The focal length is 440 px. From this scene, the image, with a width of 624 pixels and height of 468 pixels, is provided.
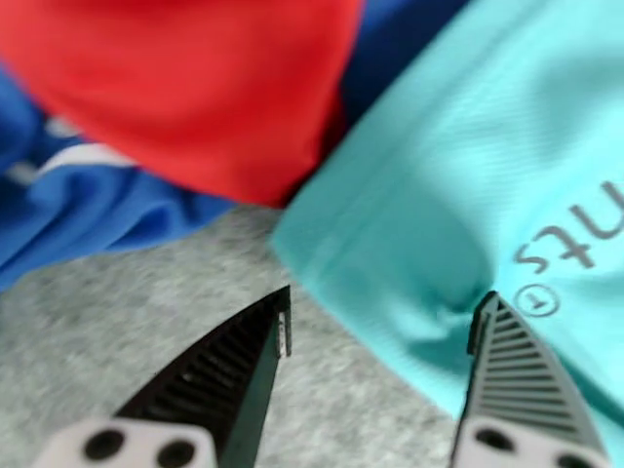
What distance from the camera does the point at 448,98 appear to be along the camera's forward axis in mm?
109

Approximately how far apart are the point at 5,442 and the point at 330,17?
160 millimetres

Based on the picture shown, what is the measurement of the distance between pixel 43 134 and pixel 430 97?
0.098 m

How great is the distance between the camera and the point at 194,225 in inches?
4.83

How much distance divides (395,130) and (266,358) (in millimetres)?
65

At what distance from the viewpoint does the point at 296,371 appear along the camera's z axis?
0.138 m

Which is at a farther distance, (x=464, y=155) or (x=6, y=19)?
(x=464, y=155)

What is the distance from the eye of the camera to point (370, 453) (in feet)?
0.465

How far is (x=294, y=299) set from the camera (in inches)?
5.32

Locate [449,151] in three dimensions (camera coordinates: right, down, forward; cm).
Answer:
(3.5, -2.1, 11.0)

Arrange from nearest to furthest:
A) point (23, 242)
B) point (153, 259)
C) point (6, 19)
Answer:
point (6, 19) < point (23, 242) < point (153, 259)

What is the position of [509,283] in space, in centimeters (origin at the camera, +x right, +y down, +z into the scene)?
(5.3, 1.3, 11.9)

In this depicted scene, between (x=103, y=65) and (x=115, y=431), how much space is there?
0.232ft

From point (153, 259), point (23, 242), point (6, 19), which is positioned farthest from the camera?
point (153, 259)

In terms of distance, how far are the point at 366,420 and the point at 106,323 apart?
0.086 m

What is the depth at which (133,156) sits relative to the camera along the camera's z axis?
3.95 inches

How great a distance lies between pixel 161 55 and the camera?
0.094 m

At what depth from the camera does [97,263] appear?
13.3cm

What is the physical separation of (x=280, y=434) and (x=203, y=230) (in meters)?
0.069

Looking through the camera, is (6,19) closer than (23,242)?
Yes

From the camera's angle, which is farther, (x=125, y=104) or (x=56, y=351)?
(x=56, y=351)

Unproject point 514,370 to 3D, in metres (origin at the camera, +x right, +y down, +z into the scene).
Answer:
(0.041, 0.028, 0.091)

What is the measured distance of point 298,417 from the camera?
140 mm
